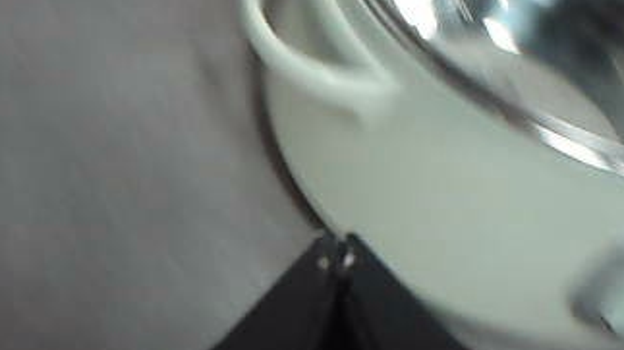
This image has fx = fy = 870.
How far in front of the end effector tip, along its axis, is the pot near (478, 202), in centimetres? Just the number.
16.4

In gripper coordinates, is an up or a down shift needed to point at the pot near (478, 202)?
down

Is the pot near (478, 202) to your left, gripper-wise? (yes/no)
No.

